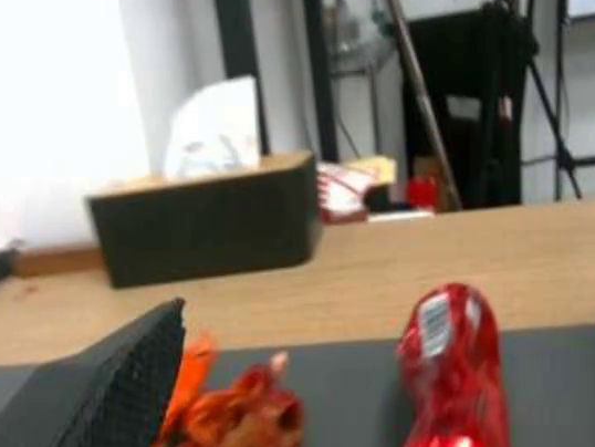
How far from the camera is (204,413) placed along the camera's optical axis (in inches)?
12.61

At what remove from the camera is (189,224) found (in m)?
0.652

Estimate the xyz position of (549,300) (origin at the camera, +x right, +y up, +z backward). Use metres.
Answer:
(0.196, -0.045, -0.400)

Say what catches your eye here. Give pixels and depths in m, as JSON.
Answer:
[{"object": "can", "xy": [451, 426], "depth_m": 0.231}]

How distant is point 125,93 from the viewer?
770mm

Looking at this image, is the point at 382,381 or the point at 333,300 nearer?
the point at 382,381

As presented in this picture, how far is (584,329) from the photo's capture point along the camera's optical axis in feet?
1.153

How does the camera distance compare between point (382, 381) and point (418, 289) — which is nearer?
point (382, 381)

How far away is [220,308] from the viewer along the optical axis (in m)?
0.543

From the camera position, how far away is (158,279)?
0.675 meters

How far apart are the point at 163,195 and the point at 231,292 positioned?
5.53 inches

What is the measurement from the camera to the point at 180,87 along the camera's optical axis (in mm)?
762

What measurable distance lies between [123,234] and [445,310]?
468mm

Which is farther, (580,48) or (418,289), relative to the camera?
(580,48)

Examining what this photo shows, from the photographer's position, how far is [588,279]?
0.415m

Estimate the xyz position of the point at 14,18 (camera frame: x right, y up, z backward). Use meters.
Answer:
(-0.381, 0.205, -0.799)

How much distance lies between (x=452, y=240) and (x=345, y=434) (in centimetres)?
28.6

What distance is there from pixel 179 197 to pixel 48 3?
1.001 feet
